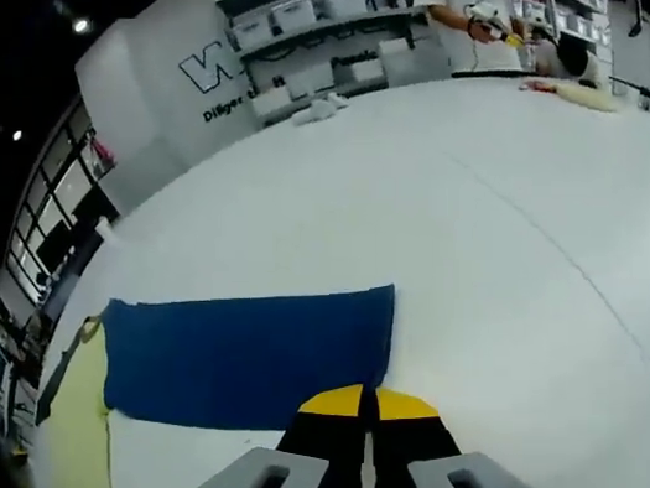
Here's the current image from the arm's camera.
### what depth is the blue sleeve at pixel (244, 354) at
The blue sleeve at pixel (244, 354) sits about 6.8 inches away.

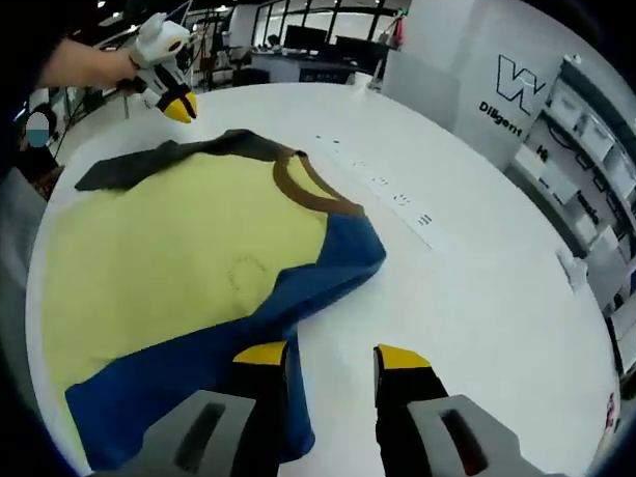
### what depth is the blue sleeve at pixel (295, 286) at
The blue sleeve at pixel (295, 286) sits about 5.3 inches away.

